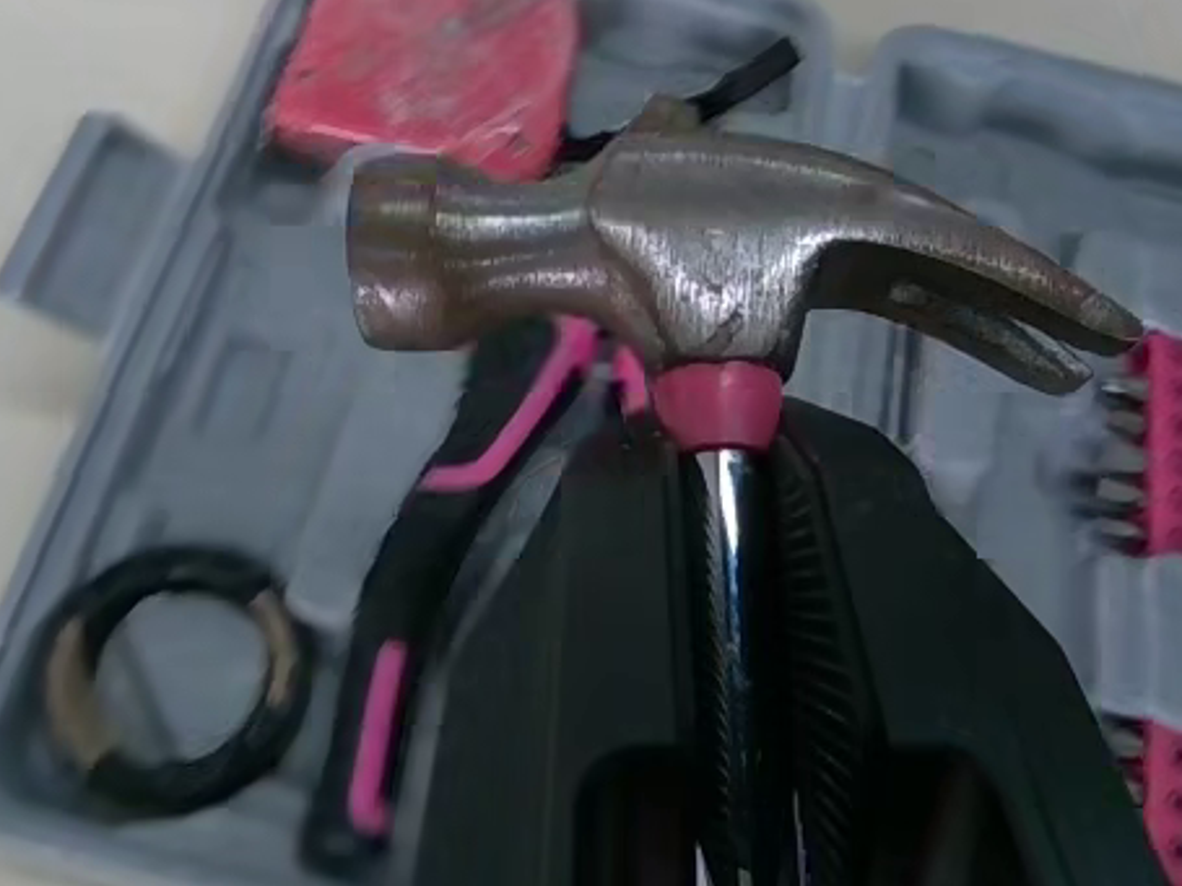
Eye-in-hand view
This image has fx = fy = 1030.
Query: in camera coordinates (x right, y down, z forward), what is the position of the black tape roll? use centimeters.
Result: -7.7, 7.2, 16.8
